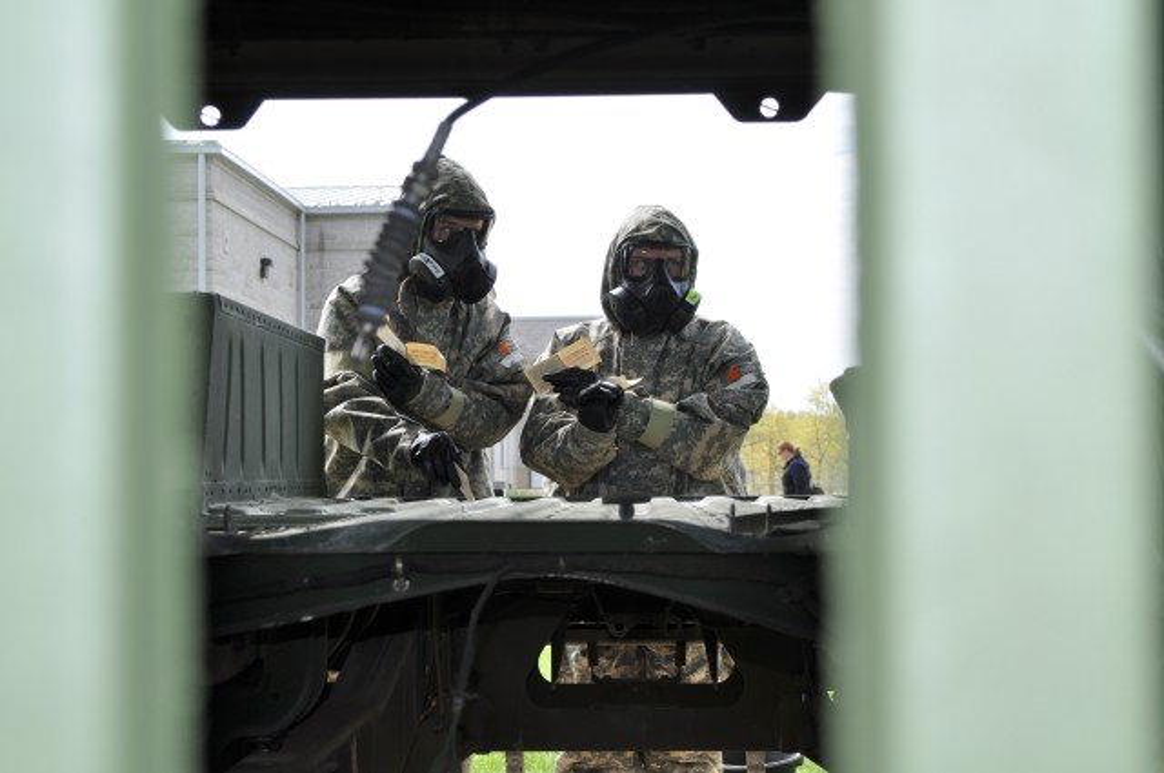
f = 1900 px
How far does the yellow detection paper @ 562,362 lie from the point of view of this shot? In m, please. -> Approximately 4.659 metres.
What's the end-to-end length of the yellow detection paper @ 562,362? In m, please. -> Approximately 0.183 metres.
